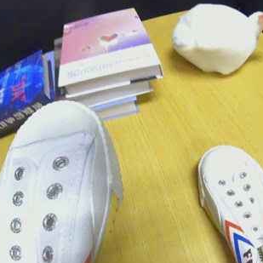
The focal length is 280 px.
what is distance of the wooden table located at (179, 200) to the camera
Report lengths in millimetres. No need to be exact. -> 349
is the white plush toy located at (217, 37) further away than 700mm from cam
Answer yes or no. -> No
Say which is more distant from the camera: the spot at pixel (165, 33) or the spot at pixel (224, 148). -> spot at pixel (165, 33)
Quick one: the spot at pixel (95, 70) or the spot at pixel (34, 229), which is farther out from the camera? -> spot at pixel (95, 70)
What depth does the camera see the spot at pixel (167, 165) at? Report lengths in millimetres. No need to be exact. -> 391
